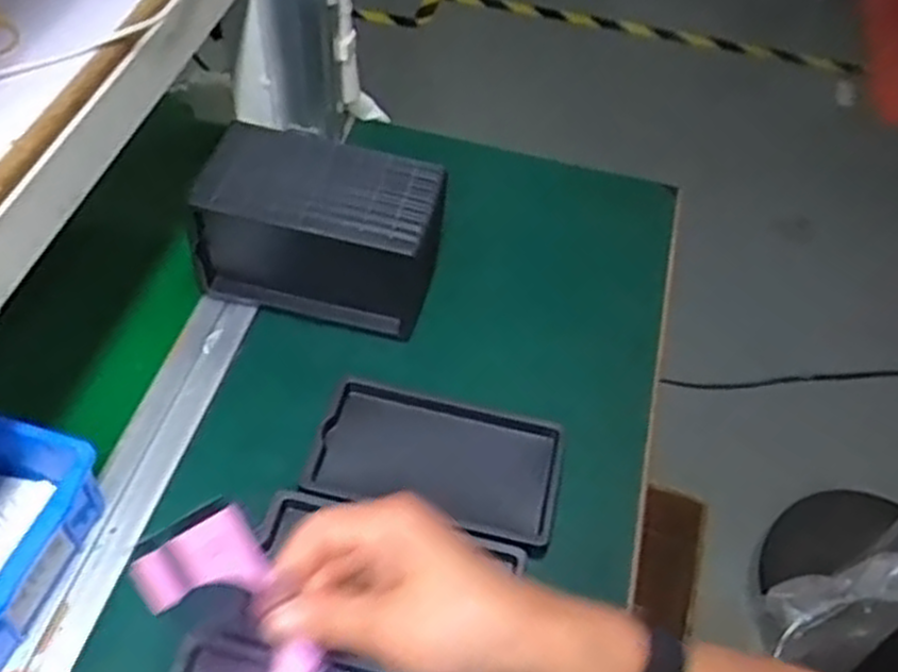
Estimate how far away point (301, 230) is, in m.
0.566
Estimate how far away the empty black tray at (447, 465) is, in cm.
55.9
